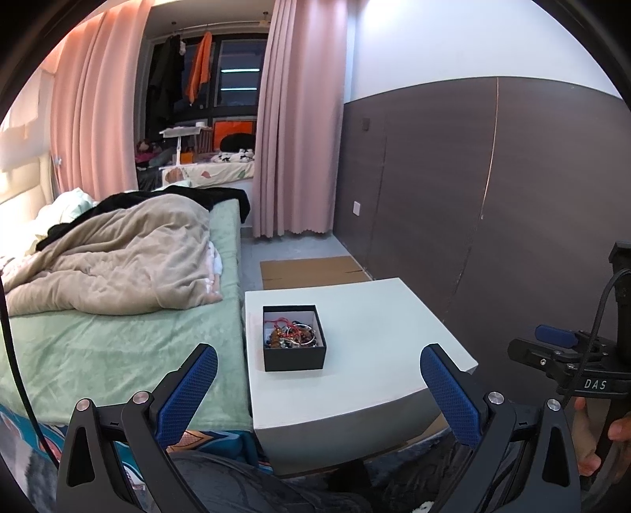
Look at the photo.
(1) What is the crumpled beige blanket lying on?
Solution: The bed
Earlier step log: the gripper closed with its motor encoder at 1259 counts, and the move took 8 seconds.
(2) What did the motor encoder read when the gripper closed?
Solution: 1259 counts
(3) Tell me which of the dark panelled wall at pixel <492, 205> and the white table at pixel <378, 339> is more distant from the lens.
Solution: the dark panelled wall
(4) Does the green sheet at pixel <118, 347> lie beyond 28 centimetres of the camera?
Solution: yes
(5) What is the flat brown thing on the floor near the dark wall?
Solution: It looks like a flat piece of cardboard.
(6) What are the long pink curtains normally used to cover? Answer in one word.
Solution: Windows
